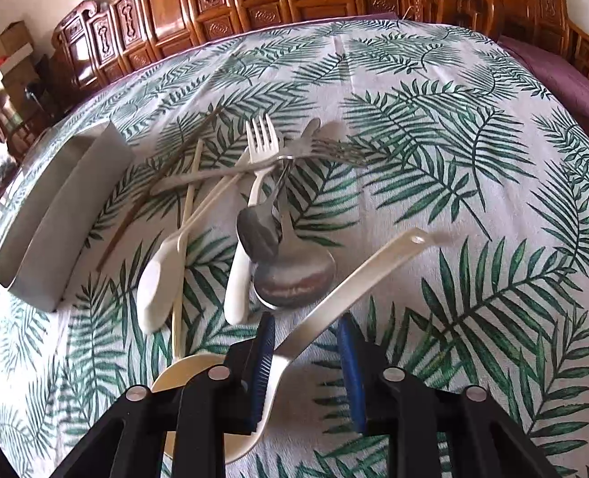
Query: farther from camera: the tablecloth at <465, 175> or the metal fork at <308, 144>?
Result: The metal fork is the farther one.
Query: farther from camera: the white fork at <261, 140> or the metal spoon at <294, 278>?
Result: The white fork is the farther one.
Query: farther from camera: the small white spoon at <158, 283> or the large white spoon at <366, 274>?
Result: The small white spoon is the farther one.
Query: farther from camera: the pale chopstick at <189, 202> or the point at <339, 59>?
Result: The point at <339, 59> is the farther one.
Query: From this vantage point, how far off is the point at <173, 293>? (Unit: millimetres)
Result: Around 149 mm.
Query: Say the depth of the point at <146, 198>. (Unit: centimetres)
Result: I'd estimate 21.8 cm.
